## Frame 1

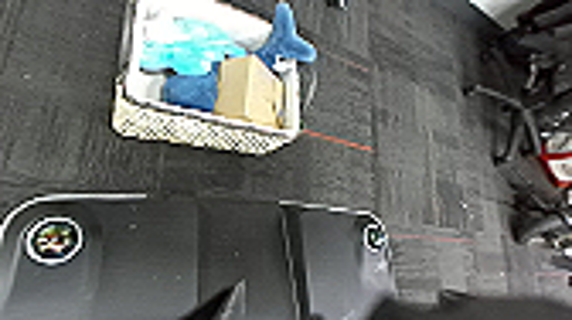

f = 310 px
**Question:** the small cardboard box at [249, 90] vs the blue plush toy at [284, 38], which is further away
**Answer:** Probably the blue plush toy.

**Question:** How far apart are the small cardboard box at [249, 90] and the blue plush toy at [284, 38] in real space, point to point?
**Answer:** I'd say 7.4 inches.

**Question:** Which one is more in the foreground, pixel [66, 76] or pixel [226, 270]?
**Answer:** Pixel [226, 270] sits closer.

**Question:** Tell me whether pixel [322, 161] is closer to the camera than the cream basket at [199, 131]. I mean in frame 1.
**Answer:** No.

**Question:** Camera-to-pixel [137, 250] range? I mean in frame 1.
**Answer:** 16.2 inches or so.

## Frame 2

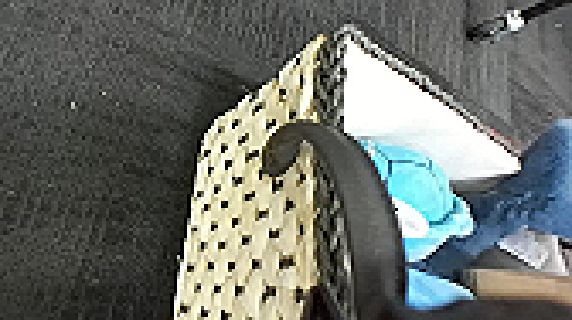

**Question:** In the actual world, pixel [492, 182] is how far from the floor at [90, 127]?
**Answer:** Roughly 17.5 inches.

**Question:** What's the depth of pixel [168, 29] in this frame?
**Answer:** Roughly 13.4 inches.

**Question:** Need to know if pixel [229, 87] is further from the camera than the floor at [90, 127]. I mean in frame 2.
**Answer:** Yes.

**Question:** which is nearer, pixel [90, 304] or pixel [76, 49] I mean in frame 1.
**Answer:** Pixel [90, 304] is in front.

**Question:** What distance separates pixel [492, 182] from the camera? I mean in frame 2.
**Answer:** Maybe 14.4 inches.

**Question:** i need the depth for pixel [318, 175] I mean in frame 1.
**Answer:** It's 37.9 inches away.

